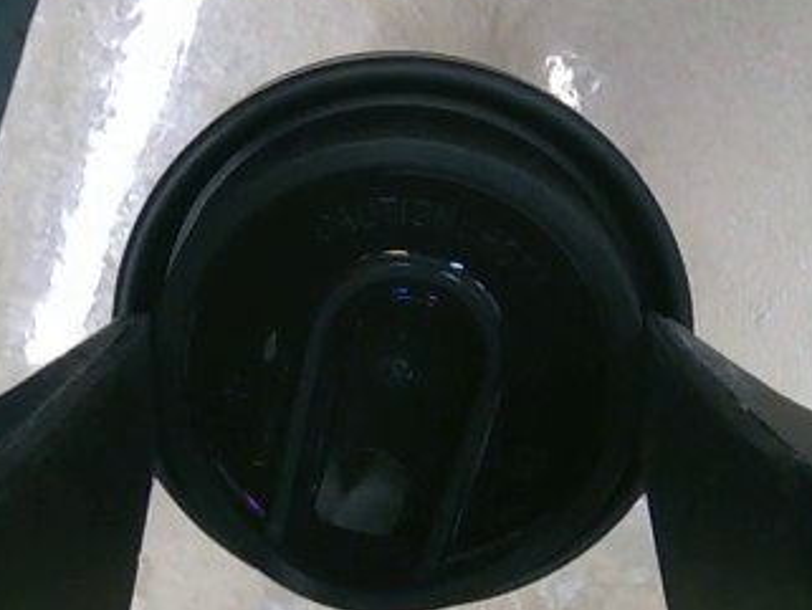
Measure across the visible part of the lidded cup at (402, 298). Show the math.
Actual size ≈ 8.3 cm
Edge pixels: (344, 60), (477, 601)
Size in the image = √((477 - 344)² + (601 - 60)²) = 557 px
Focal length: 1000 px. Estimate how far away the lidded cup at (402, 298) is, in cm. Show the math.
Depth = focal length × actual size / size in the image = 1000 × 8.3 / 557 = 14.9 cm
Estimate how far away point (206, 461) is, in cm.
14.4
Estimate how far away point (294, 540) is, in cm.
14.5
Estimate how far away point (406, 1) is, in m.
0.23
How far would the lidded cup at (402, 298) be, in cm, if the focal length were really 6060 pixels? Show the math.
Depth = focal length × actual size / size in the image = 6060 × 8.3 / 557 = 90.3 cm
